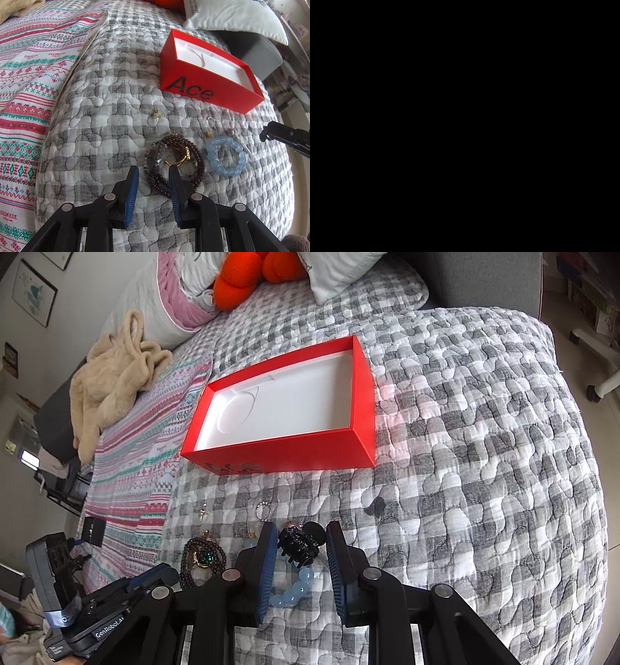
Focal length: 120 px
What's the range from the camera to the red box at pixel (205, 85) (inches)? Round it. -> 7 in
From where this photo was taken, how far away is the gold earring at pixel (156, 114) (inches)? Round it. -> 7 in
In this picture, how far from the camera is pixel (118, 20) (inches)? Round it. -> 11 in
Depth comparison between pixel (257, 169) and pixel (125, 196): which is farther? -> pixel (257, 169)
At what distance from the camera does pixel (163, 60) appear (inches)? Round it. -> 8 in
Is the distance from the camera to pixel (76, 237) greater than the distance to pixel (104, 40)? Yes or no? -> no
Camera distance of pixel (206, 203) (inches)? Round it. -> 3 in
